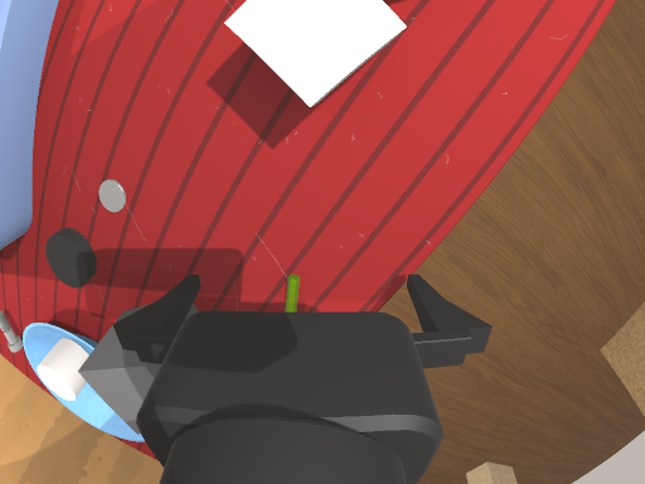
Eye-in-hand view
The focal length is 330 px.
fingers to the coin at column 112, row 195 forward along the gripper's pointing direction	16 millimeters
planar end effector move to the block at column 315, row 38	Right by 8 millimeters, up by 109 millimeters
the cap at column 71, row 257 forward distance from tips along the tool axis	10 millimeters
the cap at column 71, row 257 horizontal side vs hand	Left
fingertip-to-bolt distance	327 millimeters
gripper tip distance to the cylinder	215 millimeters
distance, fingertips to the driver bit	17 millimeters
